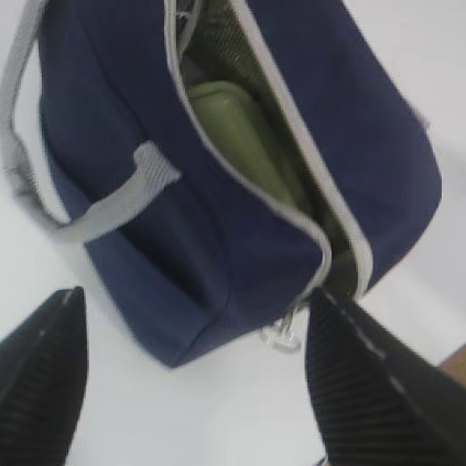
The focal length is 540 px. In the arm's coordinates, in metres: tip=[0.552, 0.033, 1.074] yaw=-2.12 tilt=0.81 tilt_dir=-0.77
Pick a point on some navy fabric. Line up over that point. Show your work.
Navy fabric: at (206, 268)
Spot straight below the gripper: (99, 393)
Gap right in the picture: about 0.032 m
Gap up in the picture: about 0.045 m
Picture right, in the arm's axes = (cos(yaw), sin(yaw)) = (cos(-2.12), sin(-2.12)) = (-0.522, -0.853)
Picture up, in the arm's axes = (-sin(yaw), cos(yaw)) = (0.853, -0.522)
Move = gap right * picture right + gap up * picture up = 0.032 * (-0.522, -0.853) + 0.045 * (0.853, -0.522) = (0.022, -0.051) m
Target = tip + move = (0.552, 0.033) + (0.022, -0.051) = (0.574, -0.018) m
Length of the move = sqrt(0.022^2 + (-0.051)^2) = 0.056 m
Lined up before moving (within 0.02 m)? 0.056 >= 0.02, so no
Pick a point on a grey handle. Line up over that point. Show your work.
Grey handle: at (155, 173)
Spot straight below the gripper: (99, 393)
Gap right in the picture: about 0.001 m
Gap up in the picture: about 0.073 m
Picture right, in the arm's axes = (cos(yaw), sin(yaw)) = (cos(-2.12), sin(-2.12)) = (-0.522, -0.853)
Picture up, in the arm's axes = (-sin(yaw), cos(yaw)) = (0.853, -0.522)
Move = gap right * picture right + gap up * picture up = 0.001 * (-0.522, -0.853) + 0.073 * (0.853, -0.522) = (0.062, -0.039) m
Target = tip + move = (0.552, 0.033) + (0.062, -0.039) = (0.614, -0.006) m
Length of the move = sqrt(0.062^2 + (-0.039)^2) = 0.073 m
Lined up before moving (within 0.02 m)? 0.073 >= 0.02, so no
